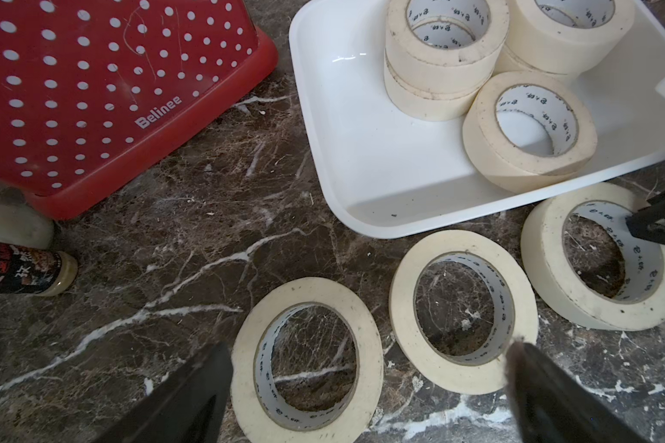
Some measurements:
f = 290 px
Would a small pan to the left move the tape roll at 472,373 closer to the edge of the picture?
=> yes
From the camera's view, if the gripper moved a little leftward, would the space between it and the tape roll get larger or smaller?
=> larger
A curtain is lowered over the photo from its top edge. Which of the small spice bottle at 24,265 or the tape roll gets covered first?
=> the small spice bottle
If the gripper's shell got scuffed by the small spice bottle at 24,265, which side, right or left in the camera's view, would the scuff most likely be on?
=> left
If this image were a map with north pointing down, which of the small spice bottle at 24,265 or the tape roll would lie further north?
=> the tape roll
